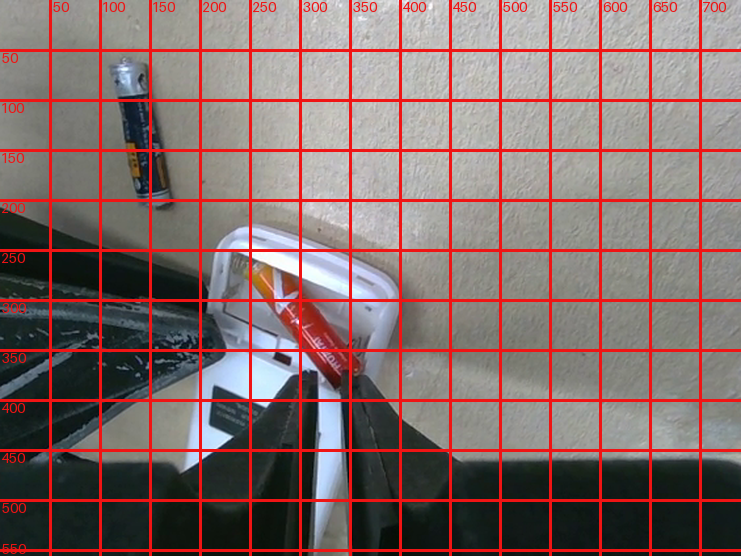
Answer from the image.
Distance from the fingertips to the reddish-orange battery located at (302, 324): 2 cm.
